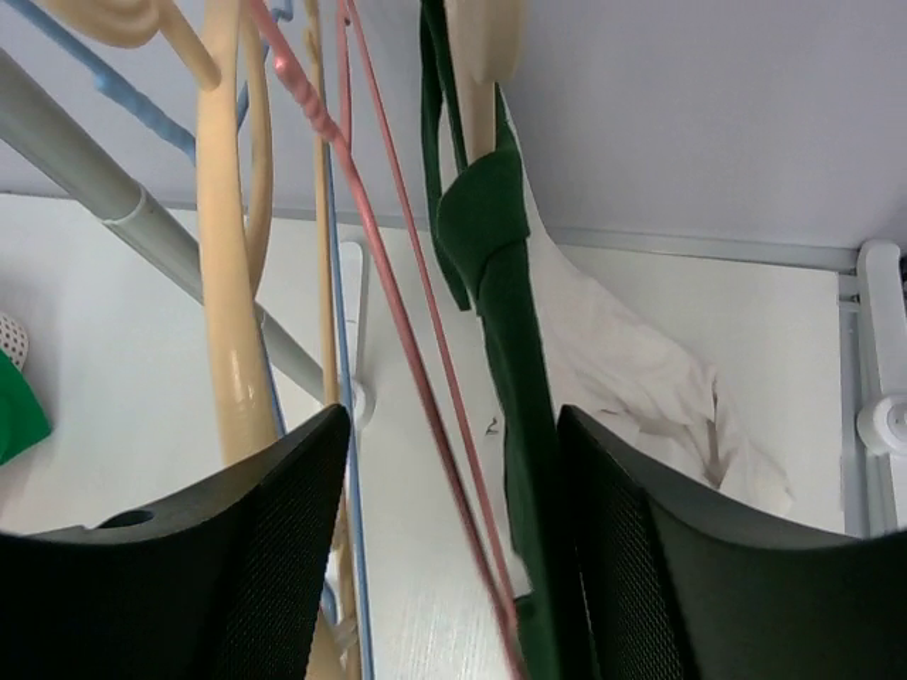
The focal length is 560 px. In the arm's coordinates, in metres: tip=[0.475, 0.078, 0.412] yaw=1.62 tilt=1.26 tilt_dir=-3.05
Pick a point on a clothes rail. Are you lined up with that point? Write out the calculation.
Clothes rail: at (36, 126)
Where the gripper would land if lowered straight down: (521, 514)
Error right in the image: about -0.125 m
Error up in the image: about 0.085 m
Image right, in the arm's axes = (cos(yaw), sin(yaw)) = (cos(1.62), sin(1.62)) = (-0.049, 0.999)
Image up, in the arm's axes = (-sin(yaw), cos(yaw)) = (-0.999, -0.049)
Move = error right * image right + error up * image up = -0.125 * (-0.049, 0.999) + 0.085 * (-0.999, -0.049) = (-0.079, -0.129) m
Target = tip + move = (0.475, 0.078) + (-0.079, -0.129) = (0.396, -0.051) m
Distance to move = sqrt((-0.079)^2 + (-0.129)^2) = 0.151 m
Lined up (within 0.02 m)? 0.151 >= 0.02, so no
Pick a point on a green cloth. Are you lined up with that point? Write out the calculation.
Green cloth: at (479, 227)
Where the gripper would land if lowered straight down: (521, 514)
Error right in the image: about 0.009 m (as if seen from straight overhead; perspective puts the point's pixel left of the landing spot)
Error up in the image: about 0.043 m
Image right, in the arm's axes = (cos(yaw), sin(yaw)) = (cos(1.62), sin(1.62)) = (-0.049, 0.999)
Image up, in the arm's axes = (-sin(yaw), cos(yaw)) = (-0.999, -0.049)
Move = error right * image right + error up * image up = 0.009 * (-0.049, 0.999) + 0.043 * (-0.999, -0.049) = (-0.043, 0.007) m
Target = tip + move = (0.475, 0.078) + (-0.043, 0.007) = (0.432, 0.085) m
Distance to move = sqrt((-0.043)^2 + 0.007^2) = 0.044 m
Lined up (within 0.02 m)? 0.044 >= 0.02, so no
